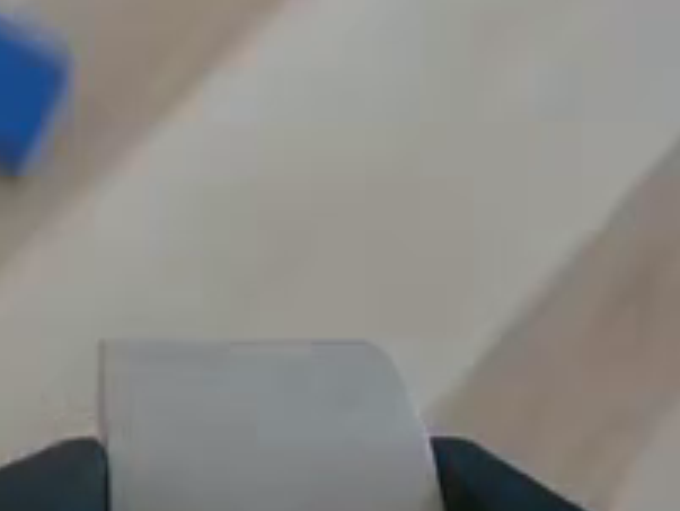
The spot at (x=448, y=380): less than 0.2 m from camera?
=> no
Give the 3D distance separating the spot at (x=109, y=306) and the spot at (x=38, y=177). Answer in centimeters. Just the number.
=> 3.1
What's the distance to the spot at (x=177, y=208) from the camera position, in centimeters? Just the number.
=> 23.6
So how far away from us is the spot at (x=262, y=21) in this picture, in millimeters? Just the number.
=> 247
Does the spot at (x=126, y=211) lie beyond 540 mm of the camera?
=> no
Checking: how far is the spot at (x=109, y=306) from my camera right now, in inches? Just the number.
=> 9.0
